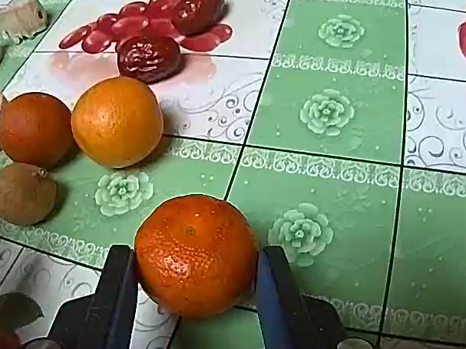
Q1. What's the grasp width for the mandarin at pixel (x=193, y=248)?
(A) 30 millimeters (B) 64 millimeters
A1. A

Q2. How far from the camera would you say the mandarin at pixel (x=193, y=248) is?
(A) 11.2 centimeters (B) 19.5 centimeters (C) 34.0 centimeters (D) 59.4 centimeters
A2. A

